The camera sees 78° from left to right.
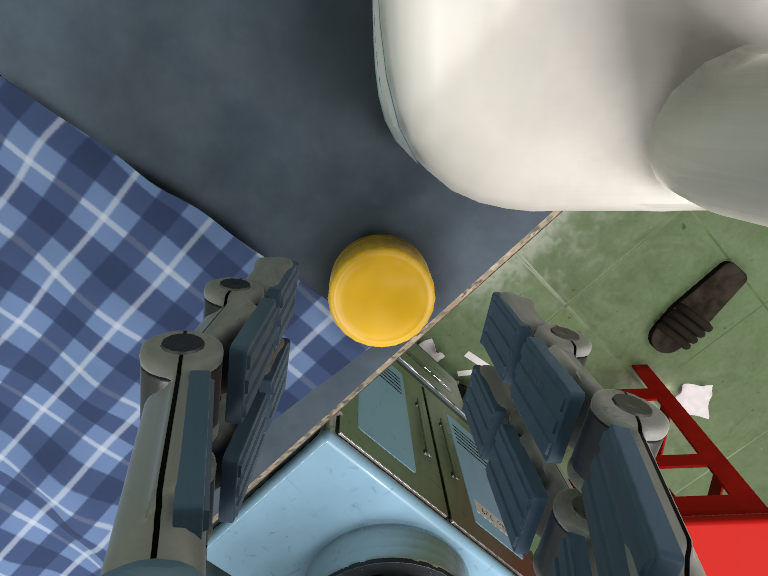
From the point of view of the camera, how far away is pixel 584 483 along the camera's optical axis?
3.82 inches

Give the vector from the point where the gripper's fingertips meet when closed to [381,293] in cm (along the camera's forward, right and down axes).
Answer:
(5.6, -0.2, -2.2)

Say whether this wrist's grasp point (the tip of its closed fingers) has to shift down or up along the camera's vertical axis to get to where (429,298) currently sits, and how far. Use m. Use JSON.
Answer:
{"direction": "up", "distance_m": 0.020}

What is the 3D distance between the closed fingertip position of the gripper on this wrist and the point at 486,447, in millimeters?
40

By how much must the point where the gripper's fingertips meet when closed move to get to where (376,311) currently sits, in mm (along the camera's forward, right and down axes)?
(59, -4, -14)

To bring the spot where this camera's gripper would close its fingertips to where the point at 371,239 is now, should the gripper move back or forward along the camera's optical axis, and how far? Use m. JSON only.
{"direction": "forward", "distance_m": 0.064}

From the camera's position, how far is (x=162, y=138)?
0.200 metres

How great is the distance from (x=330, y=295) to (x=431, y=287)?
0.142 ft

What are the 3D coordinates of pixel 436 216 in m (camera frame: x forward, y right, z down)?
(0.215, 0.024, -0.032)

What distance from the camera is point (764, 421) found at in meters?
1.240

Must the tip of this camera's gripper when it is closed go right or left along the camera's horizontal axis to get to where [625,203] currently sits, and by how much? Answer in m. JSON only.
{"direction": "right", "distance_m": 0.046}

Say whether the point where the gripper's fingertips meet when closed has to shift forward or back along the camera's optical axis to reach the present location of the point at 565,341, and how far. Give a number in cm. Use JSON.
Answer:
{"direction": "back", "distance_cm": 2.2}

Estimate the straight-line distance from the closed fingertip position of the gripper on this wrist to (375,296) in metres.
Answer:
0.061

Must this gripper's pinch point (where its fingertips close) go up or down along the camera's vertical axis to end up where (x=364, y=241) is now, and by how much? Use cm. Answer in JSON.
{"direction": "up", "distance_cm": 4.5}

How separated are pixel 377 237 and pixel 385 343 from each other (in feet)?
0.156

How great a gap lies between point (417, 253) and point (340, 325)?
0.047 metres

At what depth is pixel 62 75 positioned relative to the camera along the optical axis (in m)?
0.191

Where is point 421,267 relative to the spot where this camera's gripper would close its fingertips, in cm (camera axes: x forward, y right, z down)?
(5.3, 1.5, -3.3)

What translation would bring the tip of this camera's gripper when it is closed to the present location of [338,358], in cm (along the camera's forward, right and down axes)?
(9.1, -2.4, 1.1)

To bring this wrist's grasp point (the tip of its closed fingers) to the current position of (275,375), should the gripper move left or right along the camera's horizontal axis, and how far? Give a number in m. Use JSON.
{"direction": "left", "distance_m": 0.034}
